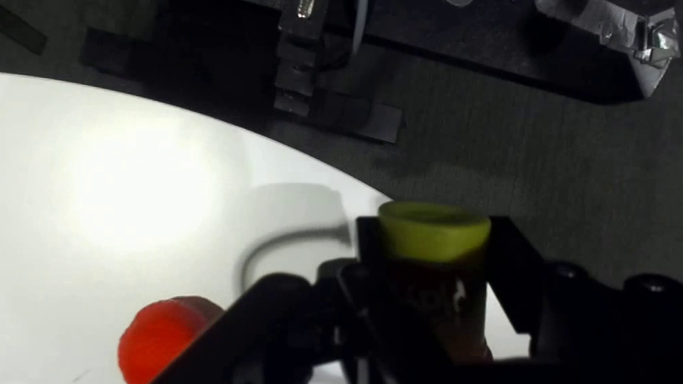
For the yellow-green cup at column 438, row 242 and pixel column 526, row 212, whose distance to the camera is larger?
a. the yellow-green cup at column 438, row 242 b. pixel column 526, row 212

b. pixel column 526, row 212

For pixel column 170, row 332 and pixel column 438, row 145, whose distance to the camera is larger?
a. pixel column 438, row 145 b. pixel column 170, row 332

a. pixel column 438, row 145

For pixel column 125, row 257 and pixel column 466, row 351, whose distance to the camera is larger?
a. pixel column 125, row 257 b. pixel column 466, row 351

a. pixel column 125, row 257

